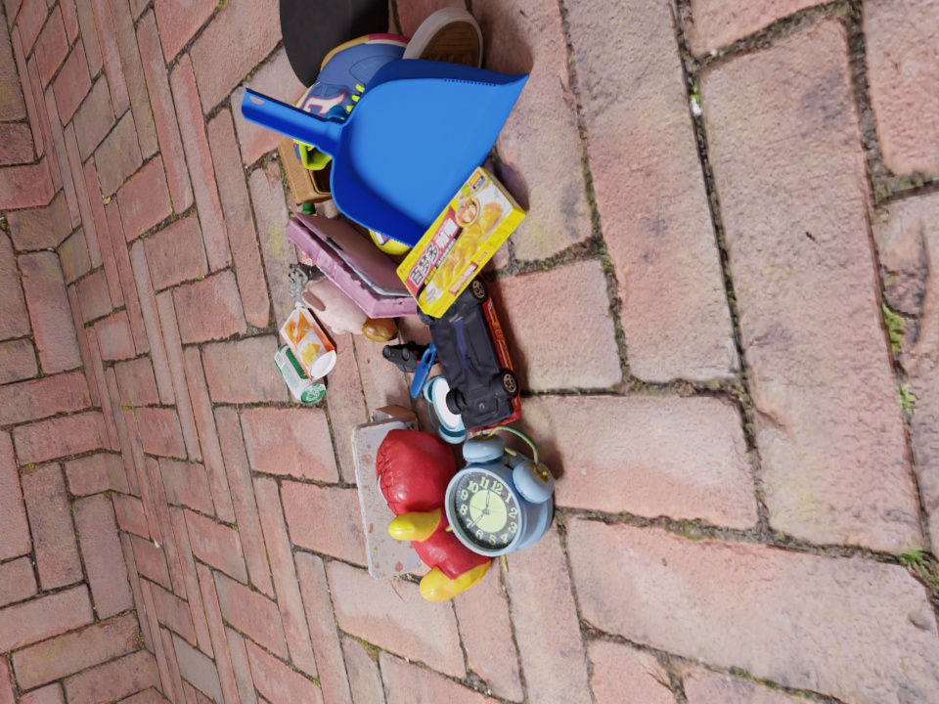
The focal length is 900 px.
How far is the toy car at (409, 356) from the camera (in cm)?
113.5
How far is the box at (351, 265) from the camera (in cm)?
115.3
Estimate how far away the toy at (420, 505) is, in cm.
110.0
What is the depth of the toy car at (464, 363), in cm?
99.7
